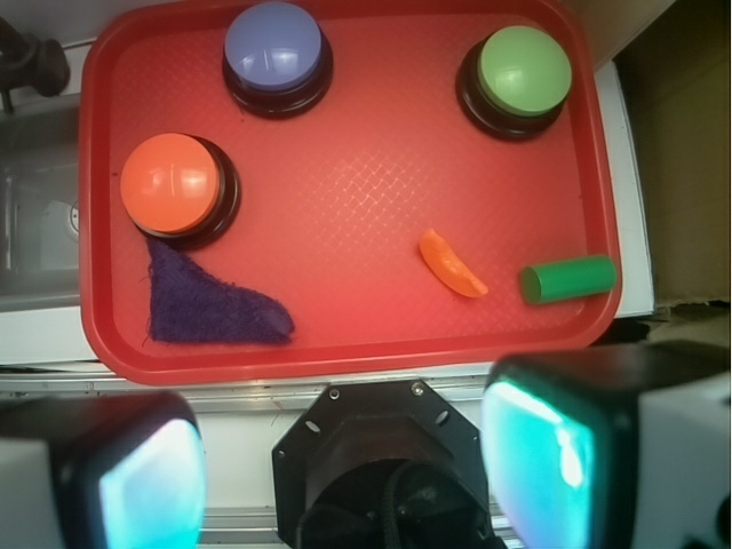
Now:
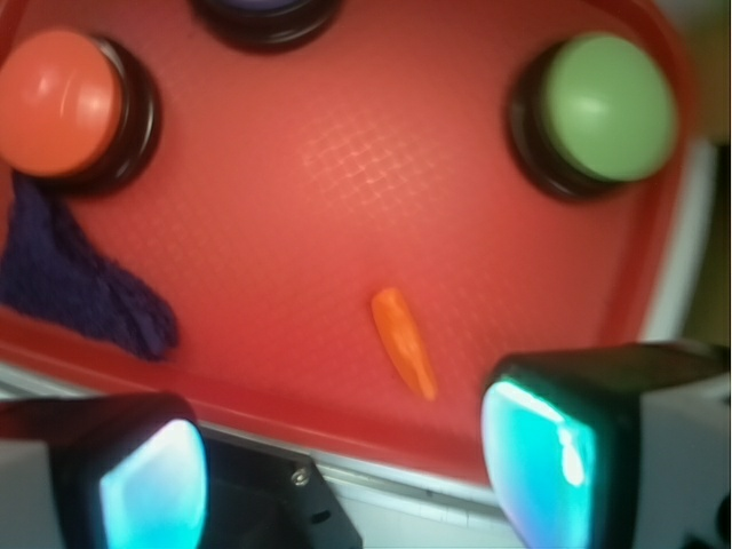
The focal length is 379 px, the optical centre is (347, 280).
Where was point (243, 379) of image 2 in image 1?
[348, 335]
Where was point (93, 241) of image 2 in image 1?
[214, 274]
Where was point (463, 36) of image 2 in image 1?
[415, 63]
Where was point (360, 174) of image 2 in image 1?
[380, 170]
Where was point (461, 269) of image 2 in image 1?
[471, 209]
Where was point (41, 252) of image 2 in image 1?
[181, 290]
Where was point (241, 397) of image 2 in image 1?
[353, 346]
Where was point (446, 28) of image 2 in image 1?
[402, 62]
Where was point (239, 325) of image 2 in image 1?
[333, 298]
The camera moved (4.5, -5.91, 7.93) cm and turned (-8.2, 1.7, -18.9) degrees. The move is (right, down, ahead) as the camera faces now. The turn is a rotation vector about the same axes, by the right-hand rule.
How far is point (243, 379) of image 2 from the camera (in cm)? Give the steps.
Same point in image 1: (348, 335)
Lens distortion: small
Corrected for the turn = (348, 335) rotated by (8.2, -1.7, 18.9) degrees = (328, 277)
Parallax in y = 277 − 379 = -102 px
Pixels from centre = 277 − 280 = -3 px
Depth = (focal length × move down − pixels from centre × move ahead) ÷ parallax = (379 × (-5.91) − (-3) × 7.93) ÷ (-102) = (-2239.89 − (-23.79)) ÷ (-102) = -2216.1 ÷ (-102) = 21.7 cm
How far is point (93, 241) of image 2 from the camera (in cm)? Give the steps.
Same point in image 1: (214, 274)
Lens distortion: too large to triangulate
Depth ≈ 20.7 cm
